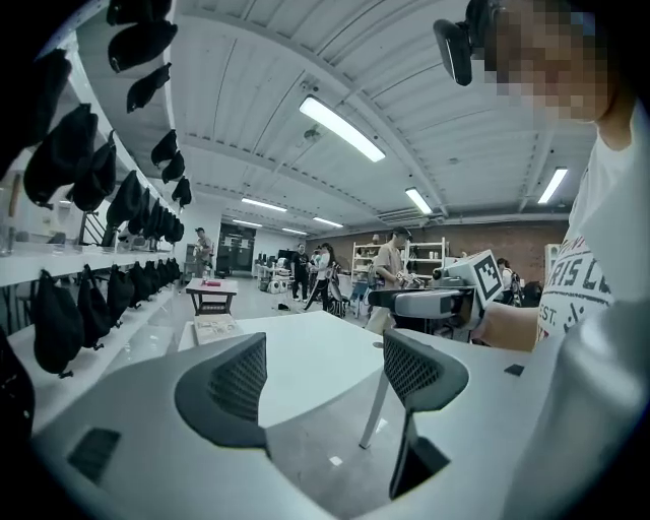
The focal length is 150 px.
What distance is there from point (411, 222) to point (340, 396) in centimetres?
468.0

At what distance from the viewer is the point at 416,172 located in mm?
2043

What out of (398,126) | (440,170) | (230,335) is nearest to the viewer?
(230,335)

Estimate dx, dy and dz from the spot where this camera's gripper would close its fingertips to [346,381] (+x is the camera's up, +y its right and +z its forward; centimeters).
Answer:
(-29.6, 5.0, 25.5)

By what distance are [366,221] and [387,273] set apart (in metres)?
3.96

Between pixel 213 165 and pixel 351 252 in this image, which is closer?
pixel 213 165

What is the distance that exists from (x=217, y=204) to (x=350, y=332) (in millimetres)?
5686

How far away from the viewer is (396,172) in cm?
247.1

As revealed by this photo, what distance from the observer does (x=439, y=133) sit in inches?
54.87

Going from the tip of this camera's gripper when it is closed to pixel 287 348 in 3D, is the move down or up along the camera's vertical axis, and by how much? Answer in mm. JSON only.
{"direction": "down", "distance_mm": 282}

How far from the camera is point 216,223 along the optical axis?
4.41m

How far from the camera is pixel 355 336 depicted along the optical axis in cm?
66.2

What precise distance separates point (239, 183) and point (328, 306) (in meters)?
3.68

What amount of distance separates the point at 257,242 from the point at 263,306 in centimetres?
264.7

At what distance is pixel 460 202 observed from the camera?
115.28 inches

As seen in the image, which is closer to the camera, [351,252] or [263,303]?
[263,303]

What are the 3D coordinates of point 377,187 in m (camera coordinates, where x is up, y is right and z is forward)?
(1.598, 1.137, 3.144)

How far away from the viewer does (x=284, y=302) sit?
12.495 feet

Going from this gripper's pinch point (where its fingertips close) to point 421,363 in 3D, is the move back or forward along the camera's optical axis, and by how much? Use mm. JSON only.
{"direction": "back", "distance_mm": 57}

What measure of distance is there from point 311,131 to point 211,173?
290.0cm

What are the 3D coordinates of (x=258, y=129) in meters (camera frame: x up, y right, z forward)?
(1.868, -0.977, 1.708)

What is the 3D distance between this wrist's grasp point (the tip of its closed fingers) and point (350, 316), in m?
3.27

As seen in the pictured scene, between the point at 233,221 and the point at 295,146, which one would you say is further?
the point at 233,221

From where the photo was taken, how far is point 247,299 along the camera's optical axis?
11.535 feet

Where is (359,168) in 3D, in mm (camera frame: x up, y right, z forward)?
(1682, 605, 2559)

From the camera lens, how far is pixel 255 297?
3789mm

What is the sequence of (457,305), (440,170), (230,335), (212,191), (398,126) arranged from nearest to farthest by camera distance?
(457,305) < (230,335) < (398,126) < (440,170) < (212,191)
